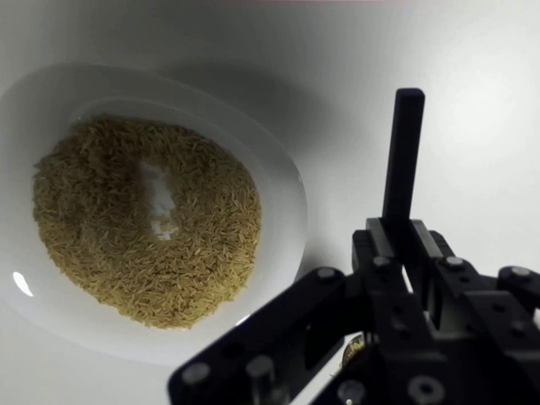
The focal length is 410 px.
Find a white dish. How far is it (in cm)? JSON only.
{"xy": [279, 225], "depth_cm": 30.1}
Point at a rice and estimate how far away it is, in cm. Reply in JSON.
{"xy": [203, 253], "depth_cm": 30.9}
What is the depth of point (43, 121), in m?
0.27
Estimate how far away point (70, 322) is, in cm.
30.6
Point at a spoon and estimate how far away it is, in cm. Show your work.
Pixel: (405, 154)
Endpoints: (395, 224), (411, 88)
Apparent size = √((411 - 395)² + (224 - 88)²) = 137 px
True size ≈ 5.4 cm
Depth = focal length × true size / apparent size = 410 × 5.4 / 137 = 16.2 cm
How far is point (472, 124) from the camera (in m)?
0.30
